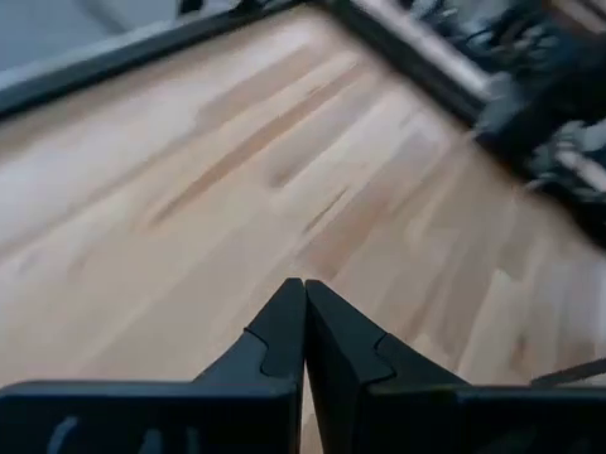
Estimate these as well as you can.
Prompt: camera distance: point <575, 267> less than point <475, 288>?
Response: No.

Prompt: camera distance: point <265, 66> less than point <27, 197>?
Response: No.

Prompt: camera distance: point <90, 102> less than point <385, 56>?
Response: Yes.

Prompt: Please tell me the depth of point <515, 329> as seen from the camera.
Response: 424 millimeters.

Prompt: Roughly how far is point <475, 288> from point <385, 56> in the actual scene?
Response: 367 millimeters.

Prompt: Based on this photo, what's the distance between point <90, 102> and point <575, 267>?
Response: 577 millimeters.

